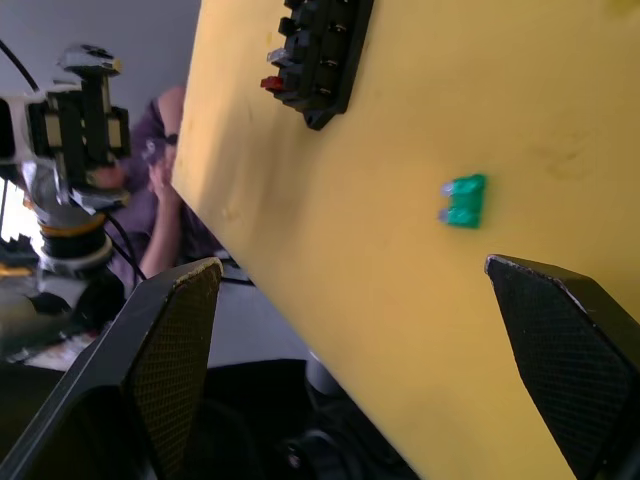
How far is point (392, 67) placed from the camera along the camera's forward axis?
18.9 cm

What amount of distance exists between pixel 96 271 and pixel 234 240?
17.9cm

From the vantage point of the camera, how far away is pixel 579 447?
0.223 feet

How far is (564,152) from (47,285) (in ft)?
1.501

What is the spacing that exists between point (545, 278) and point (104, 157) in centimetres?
27.7

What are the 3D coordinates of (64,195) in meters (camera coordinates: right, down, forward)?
(-0.171, -0.029, 0.255)

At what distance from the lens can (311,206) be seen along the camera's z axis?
242 millimetres

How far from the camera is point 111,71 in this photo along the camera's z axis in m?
0.243

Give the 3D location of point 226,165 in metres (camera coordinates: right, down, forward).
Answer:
(-0.099, -0.076, 0.406)

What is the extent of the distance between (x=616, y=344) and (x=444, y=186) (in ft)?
0.326

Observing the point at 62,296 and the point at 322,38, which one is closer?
the point at 322,38

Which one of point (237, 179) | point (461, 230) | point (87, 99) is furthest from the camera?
point (237, 179)

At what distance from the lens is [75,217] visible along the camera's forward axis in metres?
0.383

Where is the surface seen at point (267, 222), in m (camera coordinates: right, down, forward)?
(-0.041, -0.012, 0.298)

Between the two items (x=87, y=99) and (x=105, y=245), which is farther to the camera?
(x=105, y=245)

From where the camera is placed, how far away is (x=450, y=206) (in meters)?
0.142

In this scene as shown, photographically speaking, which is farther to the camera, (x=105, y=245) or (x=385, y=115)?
(x=105, y=245)

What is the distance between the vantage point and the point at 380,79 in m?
0.196

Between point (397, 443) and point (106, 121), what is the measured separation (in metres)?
0.264

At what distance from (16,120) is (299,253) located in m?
0.207

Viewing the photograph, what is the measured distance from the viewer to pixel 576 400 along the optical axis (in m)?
0.069

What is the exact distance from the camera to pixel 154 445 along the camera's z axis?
62 mm

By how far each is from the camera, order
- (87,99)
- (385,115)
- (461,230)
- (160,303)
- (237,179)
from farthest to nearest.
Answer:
(237,179) → (87,99) → (385,115) → (461,230) → (160,303)
